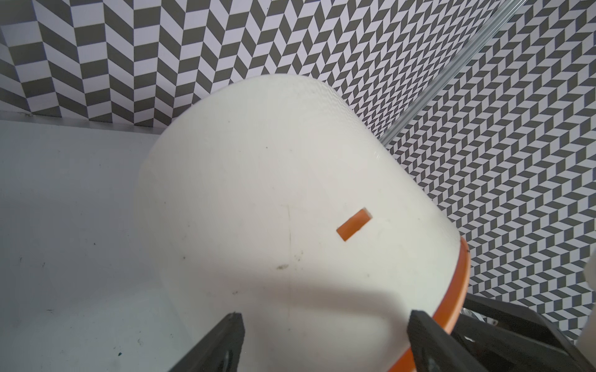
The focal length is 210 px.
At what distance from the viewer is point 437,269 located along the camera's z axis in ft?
0.38

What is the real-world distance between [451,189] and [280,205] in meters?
0.77

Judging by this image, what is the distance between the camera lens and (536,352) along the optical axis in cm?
11.6

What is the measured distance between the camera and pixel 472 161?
25.65 inches

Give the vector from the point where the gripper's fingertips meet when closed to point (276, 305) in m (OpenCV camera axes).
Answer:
(-0.017, 0.001, 0.007)

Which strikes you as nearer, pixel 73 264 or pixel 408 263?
pixel 408 263

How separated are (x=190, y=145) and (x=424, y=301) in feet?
0.48

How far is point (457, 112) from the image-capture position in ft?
2.18

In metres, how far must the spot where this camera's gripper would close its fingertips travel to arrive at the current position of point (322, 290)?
0.01

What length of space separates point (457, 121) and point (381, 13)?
17.21 inches

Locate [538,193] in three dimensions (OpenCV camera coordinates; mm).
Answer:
(612, -6, 559)

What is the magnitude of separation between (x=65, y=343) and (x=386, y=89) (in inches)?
29.18

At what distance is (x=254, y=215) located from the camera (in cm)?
10.8

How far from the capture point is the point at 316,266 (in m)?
0.10

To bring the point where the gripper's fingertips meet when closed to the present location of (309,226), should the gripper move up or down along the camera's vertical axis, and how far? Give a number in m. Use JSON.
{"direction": "up", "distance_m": 0.035}

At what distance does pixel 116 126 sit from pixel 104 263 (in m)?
0.21

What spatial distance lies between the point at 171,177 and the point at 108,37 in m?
0.27

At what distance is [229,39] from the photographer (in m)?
0.31

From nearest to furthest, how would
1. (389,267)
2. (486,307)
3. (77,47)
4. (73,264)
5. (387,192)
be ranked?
(389,267), (387,192), (486,307), (73,264), (77,47)

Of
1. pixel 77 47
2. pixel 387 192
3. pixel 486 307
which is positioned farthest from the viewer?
pixel 77 47

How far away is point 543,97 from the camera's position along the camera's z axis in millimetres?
531

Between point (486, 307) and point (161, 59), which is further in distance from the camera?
point (161, 59)

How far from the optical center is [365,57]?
0.47 metres

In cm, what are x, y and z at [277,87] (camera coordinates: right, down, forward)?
(-2.2, -6.6, 13.6)

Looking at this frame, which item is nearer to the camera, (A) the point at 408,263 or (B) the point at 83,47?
(A) the point at 408,263

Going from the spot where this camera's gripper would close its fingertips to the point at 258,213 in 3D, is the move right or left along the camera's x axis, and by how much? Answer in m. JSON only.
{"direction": "left", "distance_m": 0.027}

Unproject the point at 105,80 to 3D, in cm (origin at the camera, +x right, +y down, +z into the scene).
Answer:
(-27.7, -14.6, 28.1)
